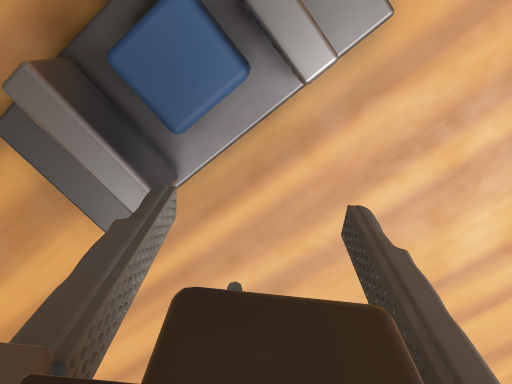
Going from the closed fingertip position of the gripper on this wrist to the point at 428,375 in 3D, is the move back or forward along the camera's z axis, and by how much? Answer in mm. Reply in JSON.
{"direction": "back", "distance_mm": 85}

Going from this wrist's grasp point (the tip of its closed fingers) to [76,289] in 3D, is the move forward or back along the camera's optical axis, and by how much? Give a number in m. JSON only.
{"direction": "back", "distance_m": 0.077}

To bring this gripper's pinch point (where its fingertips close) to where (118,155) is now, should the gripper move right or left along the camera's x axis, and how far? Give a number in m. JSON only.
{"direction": "left", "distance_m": 0.070}

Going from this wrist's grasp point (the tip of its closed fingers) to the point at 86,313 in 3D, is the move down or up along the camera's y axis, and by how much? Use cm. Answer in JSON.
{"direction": "down", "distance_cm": 2.0}

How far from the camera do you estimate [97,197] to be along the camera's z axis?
225 mm

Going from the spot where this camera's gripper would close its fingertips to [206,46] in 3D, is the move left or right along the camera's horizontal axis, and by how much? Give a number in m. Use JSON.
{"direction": "left", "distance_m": 0.024}

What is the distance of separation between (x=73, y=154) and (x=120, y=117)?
0.123ft

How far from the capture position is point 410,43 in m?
0.202

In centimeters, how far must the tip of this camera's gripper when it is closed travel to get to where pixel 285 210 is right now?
7.9

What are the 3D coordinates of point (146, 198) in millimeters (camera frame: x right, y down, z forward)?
(-46, 3, 148)

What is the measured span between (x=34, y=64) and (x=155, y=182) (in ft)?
0.250

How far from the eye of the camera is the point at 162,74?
161 mm

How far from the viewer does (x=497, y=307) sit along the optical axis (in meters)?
0.273

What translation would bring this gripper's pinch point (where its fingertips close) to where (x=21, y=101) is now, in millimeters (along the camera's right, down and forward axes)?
(-111, -51, -6)

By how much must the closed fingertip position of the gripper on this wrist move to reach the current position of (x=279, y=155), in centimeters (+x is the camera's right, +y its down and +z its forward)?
(1.3, -3.3, 6.1)

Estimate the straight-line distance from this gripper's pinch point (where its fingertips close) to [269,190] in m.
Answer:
0.072

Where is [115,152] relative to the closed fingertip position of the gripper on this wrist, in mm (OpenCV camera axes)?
(-71, -29, 4)

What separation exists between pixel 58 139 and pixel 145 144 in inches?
1.82

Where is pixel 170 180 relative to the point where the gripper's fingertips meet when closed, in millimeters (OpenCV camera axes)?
(-52, -16, 33)

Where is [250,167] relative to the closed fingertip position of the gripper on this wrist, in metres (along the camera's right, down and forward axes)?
(-0.006, -0.026, 0.065)
